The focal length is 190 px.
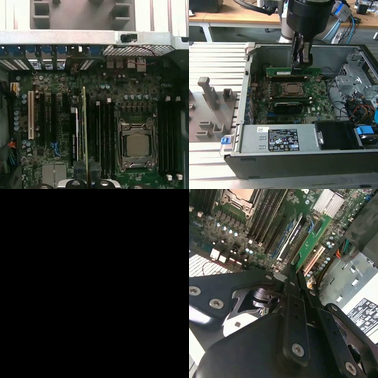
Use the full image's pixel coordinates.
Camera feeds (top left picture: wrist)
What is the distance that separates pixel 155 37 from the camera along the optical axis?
0.762ft

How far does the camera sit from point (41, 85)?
35.2 cm

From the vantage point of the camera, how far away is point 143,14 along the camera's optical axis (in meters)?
0.414

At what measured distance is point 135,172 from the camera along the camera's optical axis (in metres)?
0.378

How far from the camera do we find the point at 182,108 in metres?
0.400

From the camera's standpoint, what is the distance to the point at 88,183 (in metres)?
0.132

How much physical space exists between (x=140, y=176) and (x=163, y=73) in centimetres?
20.6

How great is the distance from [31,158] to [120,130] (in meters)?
0.175

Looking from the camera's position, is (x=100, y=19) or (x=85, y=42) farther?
(x=100, y=19)

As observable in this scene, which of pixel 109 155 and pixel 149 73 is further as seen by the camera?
pixel 149 73

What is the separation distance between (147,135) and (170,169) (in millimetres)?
81

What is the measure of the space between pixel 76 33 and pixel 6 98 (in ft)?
0.596

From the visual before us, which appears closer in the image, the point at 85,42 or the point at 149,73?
the point at 85,42

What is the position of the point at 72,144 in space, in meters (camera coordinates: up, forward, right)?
(-0.076, 0.291, -0.034)

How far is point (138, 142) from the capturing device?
37.5 cm

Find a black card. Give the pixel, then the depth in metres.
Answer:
(73,139), 0.291 metres

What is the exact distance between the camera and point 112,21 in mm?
385

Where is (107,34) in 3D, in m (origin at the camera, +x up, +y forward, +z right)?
(0.068, 0.221, 0.014)
